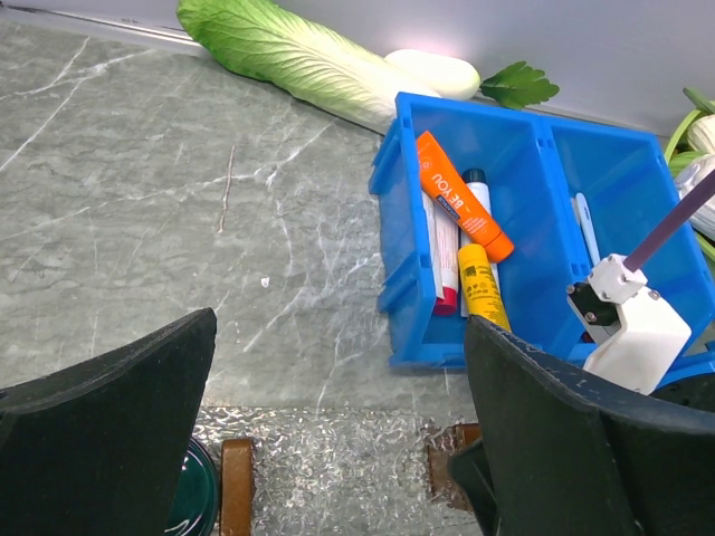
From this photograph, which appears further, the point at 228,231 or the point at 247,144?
the point at 247,144

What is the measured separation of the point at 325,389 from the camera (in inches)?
15.50

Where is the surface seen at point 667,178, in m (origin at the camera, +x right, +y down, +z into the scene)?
(0.330, -0.098, 0.458)

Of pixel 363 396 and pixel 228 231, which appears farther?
pixel 228 231

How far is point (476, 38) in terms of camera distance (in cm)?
53.5

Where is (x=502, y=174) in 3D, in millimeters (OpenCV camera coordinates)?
(162, -106, 482)

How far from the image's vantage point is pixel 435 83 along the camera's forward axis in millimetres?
538

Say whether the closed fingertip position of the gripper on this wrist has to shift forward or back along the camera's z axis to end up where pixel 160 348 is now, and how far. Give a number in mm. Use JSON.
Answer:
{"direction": "back", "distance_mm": 41}

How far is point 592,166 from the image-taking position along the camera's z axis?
511 mm

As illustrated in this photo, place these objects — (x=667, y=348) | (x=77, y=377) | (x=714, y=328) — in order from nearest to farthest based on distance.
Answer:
(x=77, y=377) → (x=667, y=348) → (x=714, y=328)

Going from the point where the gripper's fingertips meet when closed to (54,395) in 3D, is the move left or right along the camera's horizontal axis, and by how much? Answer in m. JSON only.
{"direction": "left", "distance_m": 0.048}

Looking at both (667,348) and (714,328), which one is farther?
(714,328)

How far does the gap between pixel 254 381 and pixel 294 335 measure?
0.178 feet

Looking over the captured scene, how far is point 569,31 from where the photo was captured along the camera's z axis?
1.715 ft

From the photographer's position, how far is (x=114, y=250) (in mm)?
393

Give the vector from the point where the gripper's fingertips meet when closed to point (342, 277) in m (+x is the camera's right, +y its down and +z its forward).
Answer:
(-0.008, -0.011, 0.291)

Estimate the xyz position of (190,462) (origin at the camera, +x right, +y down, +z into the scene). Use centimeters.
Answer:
(-10.5, 12.2, 27.7)

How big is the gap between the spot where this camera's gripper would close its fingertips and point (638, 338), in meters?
0.163

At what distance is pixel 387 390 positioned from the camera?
1.338 feet

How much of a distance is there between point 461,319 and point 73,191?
396 mm

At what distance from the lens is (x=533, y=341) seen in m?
0.417

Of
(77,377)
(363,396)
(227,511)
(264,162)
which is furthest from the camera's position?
(264,162)

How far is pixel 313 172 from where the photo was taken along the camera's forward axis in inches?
18.90

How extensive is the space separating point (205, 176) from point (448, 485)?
37.6 cm

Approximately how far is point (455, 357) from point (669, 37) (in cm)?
48.5

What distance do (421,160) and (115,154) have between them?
0.305 metres

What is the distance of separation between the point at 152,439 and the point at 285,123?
0.445 metres
